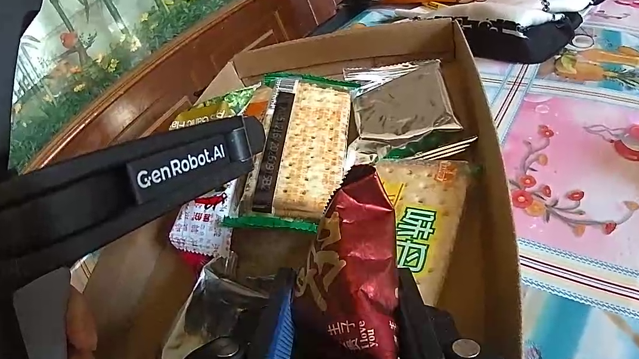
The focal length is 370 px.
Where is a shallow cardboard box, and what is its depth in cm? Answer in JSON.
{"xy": [483, 297], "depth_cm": 12.9}
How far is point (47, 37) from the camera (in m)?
0.68
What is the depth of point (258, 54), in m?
0.31
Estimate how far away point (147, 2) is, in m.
0.90
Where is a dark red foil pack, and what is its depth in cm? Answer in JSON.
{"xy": [347, 283], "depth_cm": 9.4}
